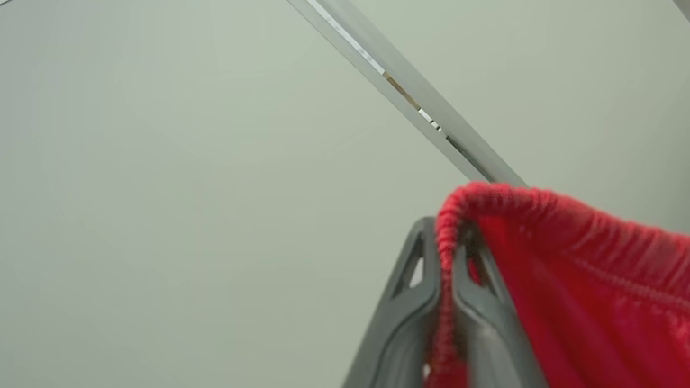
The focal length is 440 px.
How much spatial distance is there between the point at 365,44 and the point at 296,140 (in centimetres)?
21.5

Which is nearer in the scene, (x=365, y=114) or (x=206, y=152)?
(x=206, y=152)

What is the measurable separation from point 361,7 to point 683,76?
868mm

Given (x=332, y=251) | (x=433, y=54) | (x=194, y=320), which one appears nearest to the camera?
(x=194, y=320)

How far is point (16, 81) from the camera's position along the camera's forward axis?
0.544 metres

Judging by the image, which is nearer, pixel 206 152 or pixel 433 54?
pixel 206 152

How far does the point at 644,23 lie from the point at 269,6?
0.935 m

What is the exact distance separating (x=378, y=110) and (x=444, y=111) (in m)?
0.126

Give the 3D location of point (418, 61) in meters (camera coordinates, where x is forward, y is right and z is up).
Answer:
(0.735, 0.125, 0.225)

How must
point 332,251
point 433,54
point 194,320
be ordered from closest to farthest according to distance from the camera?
point 194,320, point 332,251, point 433,54

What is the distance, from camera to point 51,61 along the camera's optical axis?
556 millimetres

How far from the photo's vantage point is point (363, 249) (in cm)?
59.2

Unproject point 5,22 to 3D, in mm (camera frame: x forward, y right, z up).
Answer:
(567, -385, 196)

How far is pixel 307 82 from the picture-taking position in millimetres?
640

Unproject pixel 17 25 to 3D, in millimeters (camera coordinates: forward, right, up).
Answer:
(567, -373, 194)

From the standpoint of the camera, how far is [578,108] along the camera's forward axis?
827 mm

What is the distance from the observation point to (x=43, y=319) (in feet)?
1.498

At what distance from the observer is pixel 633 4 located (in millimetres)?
1000

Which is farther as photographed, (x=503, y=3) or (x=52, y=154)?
(x=503, y=3)

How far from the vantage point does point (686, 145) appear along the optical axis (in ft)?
2.963

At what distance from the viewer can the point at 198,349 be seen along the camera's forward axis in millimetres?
489

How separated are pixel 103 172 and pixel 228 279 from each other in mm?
178

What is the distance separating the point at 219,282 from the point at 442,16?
592 millimetres
